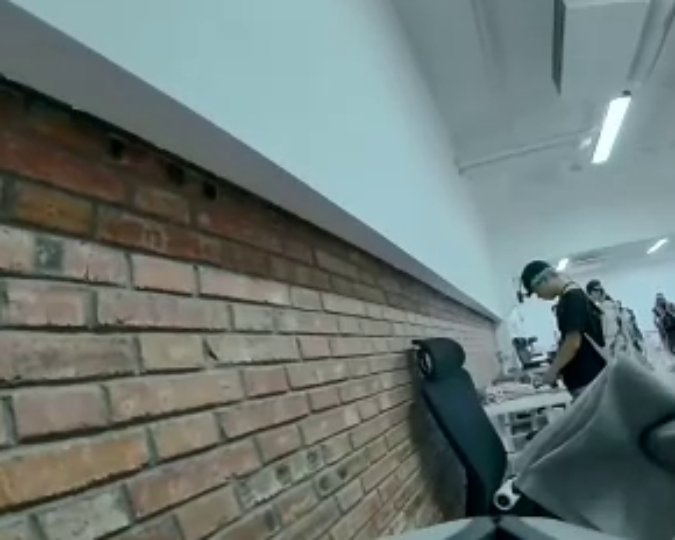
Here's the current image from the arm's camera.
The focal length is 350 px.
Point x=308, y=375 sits 79 centimetres from the camera.
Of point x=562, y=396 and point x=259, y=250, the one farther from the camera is point x=562, y=396.
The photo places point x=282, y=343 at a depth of 76 centimetres.
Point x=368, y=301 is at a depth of 118 centimetres.
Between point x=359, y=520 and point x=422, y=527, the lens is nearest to point x=359, y=520.
